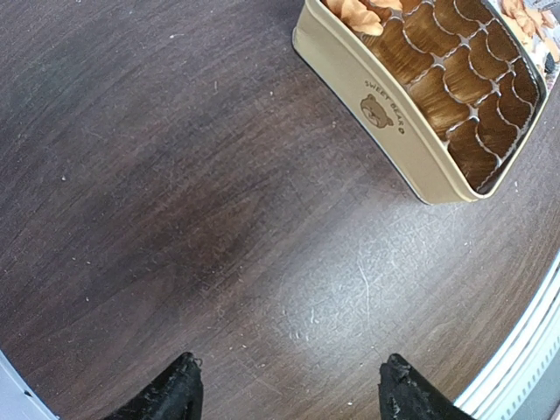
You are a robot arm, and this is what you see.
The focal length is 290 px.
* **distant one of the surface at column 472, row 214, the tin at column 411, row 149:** the surface at column 472, row 214
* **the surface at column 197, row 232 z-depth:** 184 mm
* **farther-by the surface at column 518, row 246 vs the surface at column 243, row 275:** 52 mm
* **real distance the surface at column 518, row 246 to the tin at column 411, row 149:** 185 mm
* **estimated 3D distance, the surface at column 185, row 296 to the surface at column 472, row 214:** 241 mm
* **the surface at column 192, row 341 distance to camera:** 181 mm
